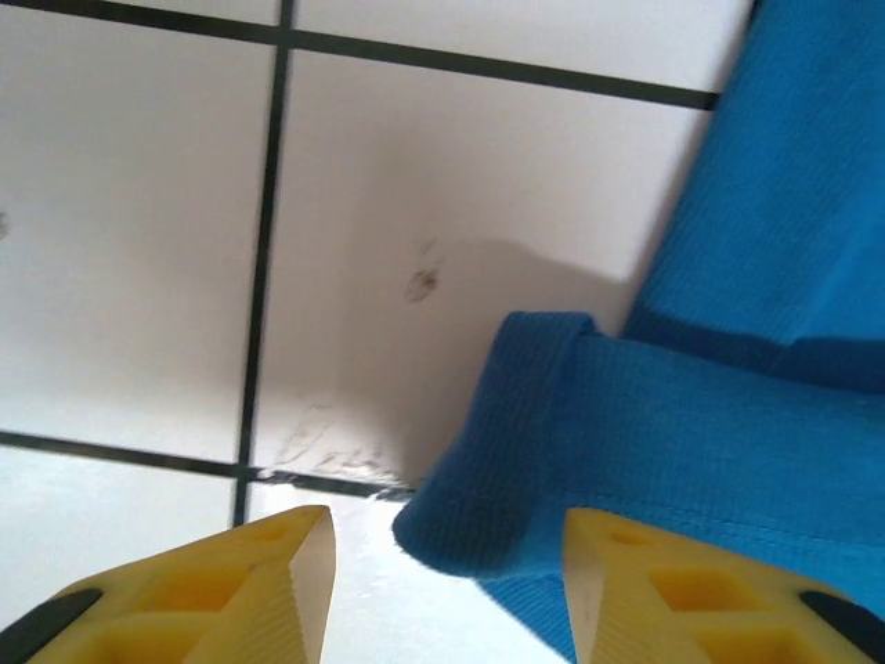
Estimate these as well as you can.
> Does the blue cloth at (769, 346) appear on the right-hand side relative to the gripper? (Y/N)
Y
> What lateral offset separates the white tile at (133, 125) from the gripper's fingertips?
Left by 70 millimeters
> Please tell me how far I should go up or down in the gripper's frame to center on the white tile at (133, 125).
Up by 61 millimeters
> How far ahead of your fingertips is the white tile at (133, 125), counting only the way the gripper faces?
59 millimeters
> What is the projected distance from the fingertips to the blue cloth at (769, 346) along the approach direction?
41 millimeters
